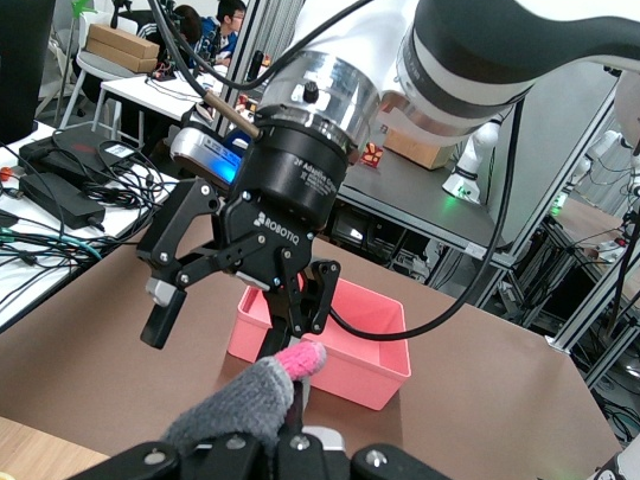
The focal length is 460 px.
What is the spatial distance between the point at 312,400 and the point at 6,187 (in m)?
0.815

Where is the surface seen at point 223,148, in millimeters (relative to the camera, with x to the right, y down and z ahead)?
(-79, -75, 372)

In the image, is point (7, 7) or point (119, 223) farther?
point (119, 223)

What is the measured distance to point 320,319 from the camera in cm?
38.7

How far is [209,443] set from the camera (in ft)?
0.401

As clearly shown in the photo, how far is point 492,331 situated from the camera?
4.497 ft

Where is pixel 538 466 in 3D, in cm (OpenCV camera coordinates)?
(43.4, 45.0, 92.3)

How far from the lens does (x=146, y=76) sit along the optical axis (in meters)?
2.332

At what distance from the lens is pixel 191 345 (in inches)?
32.46

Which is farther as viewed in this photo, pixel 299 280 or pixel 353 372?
pixel 353 372

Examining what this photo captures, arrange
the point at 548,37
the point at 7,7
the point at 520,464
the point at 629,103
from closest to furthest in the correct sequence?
the point at 548,37 < the point at 629,103 < the point at 7,7 < the point at 520,464

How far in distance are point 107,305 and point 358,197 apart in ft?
4.738

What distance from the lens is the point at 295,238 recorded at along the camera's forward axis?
1.188 ft

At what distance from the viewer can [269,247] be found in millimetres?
349

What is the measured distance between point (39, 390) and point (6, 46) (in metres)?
0.643

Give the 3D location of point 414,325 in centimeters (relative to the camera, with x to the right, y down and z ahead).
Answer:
(24.5, 22.3, 121.0)

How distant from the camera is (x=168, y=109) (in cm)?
204.4

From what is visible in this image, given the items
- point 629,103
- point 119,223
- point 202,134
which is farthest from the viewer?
point 119,223

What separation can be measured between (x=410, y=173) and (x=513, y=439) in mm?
2024

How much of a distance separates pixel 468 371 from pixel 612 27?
981mm

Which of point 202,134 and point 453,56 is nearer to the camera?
point 453,56

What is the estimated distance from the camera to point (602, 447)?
1.069 meters

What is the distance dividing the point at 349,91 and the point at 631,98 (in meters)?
0.252
